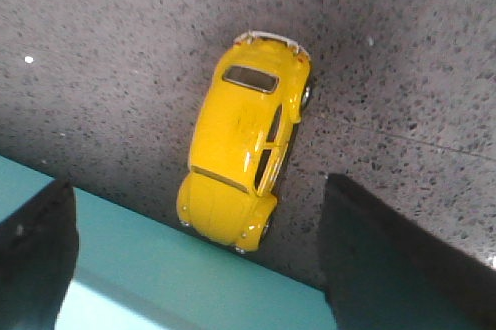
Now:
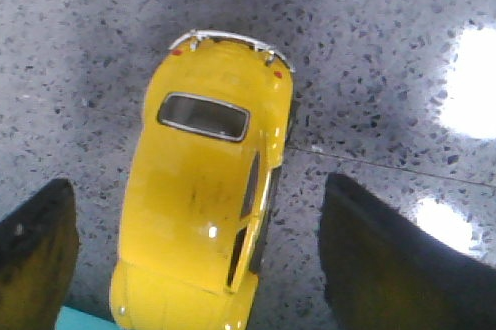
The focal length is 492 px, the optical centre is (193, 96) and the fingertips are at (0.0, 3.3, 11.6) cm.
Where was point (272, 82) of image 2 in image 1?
[296, 64]
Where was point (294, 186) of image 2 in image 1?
[307, 140]
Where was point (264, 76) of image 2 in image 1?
[291, 60]
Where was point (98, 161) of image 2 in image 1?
[178, 117]
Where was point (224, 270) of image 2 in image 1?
[252, 174]
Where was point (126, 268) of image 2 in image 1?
[190, 177]
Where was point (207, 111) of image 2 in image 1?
[252, 75]
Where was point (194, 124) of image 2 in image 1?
[243, 81]
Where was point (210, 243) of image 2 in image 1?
[245, 153]
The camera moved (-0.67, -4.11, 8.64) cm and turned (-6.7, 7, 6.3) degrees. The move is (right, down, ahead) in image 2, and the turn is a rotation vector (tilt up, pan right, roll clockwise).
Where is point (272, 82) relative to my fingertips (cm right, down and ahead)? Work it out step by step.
In image 1: (296, 64)
Lens distortion: small
Corrected for the turn = (296, 64) rotated by (6.7, -7, -6.3) degrees = (228, -1)
Parallax in y = -1 - 82 = -83 px
Pixels from centre = -1 - 96 = -97 px
Depth = (focal length × move down - pixels from centre × move ahead) / parallax = (492 × (-4.11) - (-97) × 8.64) / (-83) = (-2022.12 - (-838.08)) / (-83) = -1184.04 / (-83) = 14.3 cm
Right of the camera = (x - centre x) × depth / focal length = (272 - 193) × 14.3 / 492 = 2.3 cm
Down from the camera = (y - centre y) × depth / focal length = (82 - 96) × 14.3 / 492 = -0.4 cm
From the fingertips = (right, down, depth) - fingertips = (2.3, -0.4, 14.3) - (0.0, 3.3, 11.6) = (2.3, -3.7, 2.7) cm
Between the fingers? no
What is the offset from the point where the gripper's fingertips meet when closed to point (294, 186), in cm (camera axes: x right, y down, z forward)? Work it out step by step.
In image 1: (307, 140)
Lens distortion: small
Corrected for the turn = (307, 140) rotated by (6.7, -7, -6.3) degrees = (246, 73)
Parallax in y = 73 - 186 = -113 px
Pixels from centre = 73 - 96 = -23 px
Depth = (focal length × move down - pixels from centre × move ahead) / parallax = (492 × (-4.11) - (-23) × 8.64) / (-113) = (-2022.12 - (-198.72)) / (-113) = -1823.4 / (-113) = 16.1 cm
Right of the camera = (x - centre x) × depth / focal length = (294 - 193) × 16.1 / 492 = 3.3 cm
Down from the camera = (y - centre y) × depth / focal length = (186 - 96) × 16.1 / 492 = 2.9 cm
From the fingertips = (right, down, depth) - fingertips = (3.3, 2.9, 16.1) - (0.0, 3.3, 11.6) = (3.3, -0.4, 4.5) cm
Between the fingers? no
